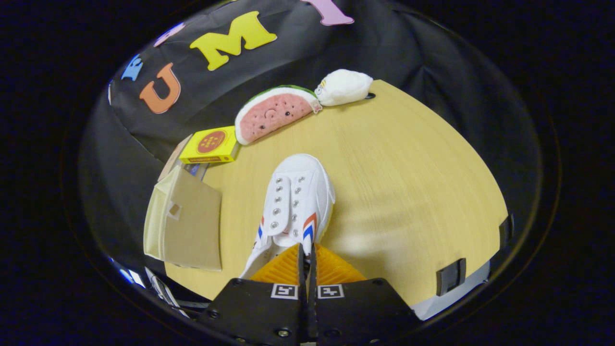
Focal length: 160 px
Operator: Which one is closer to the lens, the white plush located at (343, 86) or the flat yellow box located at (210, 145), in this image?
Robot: the white plush
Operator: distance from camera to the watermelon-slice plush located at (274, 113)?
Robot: ~0.40 m
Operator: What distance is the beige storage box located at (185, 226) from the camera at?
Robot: ~0.23 m
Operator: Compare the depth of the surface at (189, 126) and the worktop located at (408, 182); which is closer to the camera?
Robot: the worktop located at (408, 182)
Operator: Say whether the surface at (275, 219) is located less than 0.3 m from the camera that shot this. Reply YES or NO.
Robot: YES
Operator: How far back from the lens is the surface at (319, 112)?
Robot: ~0.46 m
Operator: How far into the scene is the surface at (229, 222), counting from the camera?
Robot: ~0.32 m
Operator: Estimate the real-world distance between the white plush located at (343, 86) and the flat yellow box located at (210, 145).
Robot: ~0.49 m
